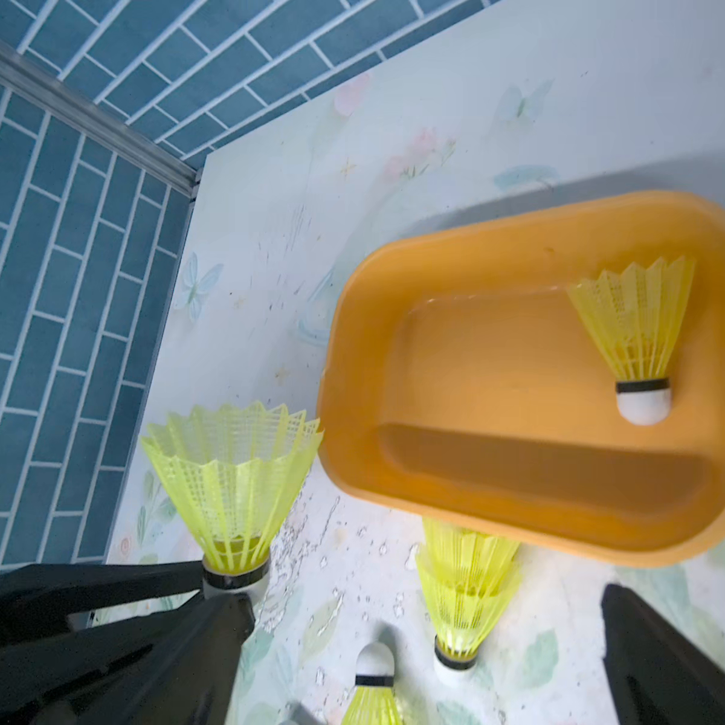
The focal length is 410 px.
Query: Which direction, left or right, aligns the end effector with the neon yellow-green shuttlecock at (469,554)?
Result: right
Query: How far in front of the tool tip does the neon yellow-green shuttlecock at (469,554) sit along the gripper's axis, ignoring sideways offset? In cm, please. Just the number.
Result: 9.7
